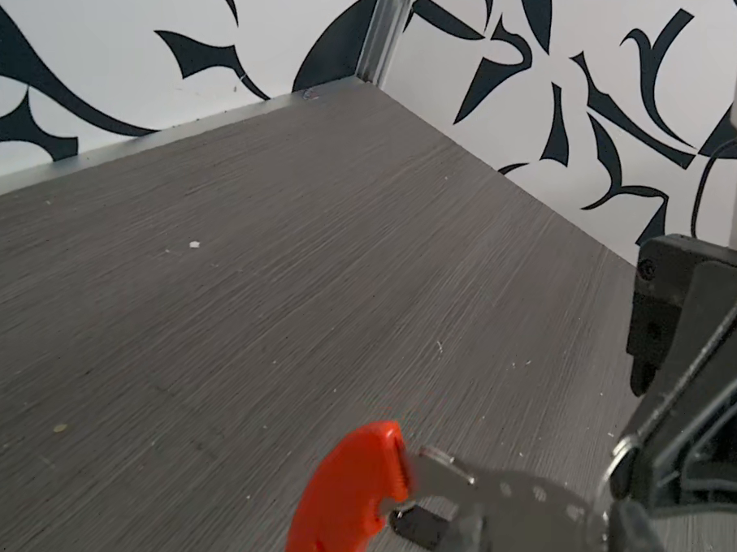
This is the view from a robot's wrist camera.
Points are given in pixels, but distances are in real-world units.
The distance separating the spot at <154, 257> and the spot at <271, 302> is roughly 8.8 cm.
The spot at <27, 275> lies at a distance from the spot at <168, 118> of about 23.2 cm.
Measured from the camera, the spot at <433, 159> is 71.9 cm away.
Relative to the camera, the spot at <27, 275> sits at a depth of 44.8 cm.
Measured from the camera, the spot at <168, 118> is 62.5 cm away.
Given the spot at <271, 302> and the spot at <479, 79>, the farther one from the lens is the spot at <479, 79>.
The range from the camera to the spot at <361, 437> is 15.1 cm.
